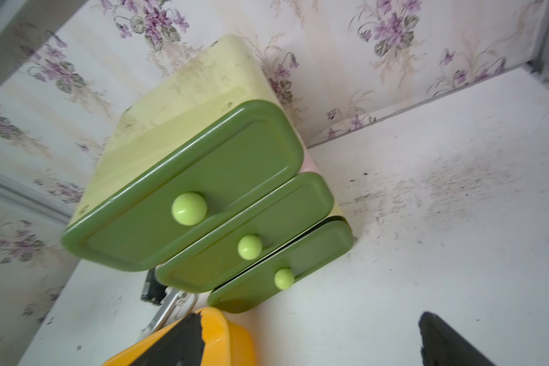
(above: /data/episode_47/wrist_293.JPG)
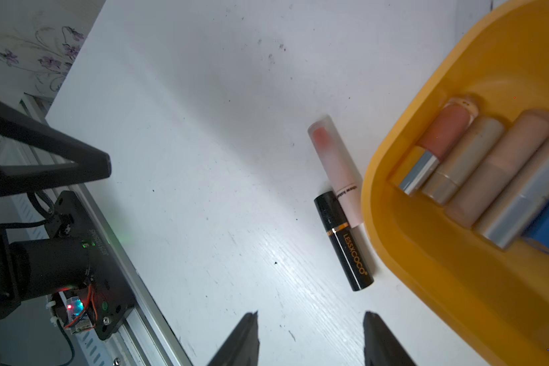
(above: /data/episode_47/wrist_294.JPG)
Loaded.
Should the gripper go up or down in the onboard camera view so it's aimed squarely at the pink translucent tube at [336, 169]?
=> Up.
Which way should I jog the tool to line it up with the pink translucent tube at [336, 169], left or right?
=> Right.
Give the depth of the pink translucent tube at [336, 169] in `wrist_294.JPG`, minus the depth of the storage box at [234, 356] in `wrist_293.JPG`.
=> -0.044 m.
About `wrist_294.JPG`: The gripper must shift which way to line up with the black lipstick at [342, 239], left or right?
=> Right.
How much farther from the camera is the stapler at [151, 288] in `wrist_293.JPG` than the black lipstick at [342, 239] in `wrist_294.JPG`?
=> 0.209 m.
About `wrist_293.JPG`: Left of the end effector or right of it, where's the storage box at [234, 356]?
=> Left.
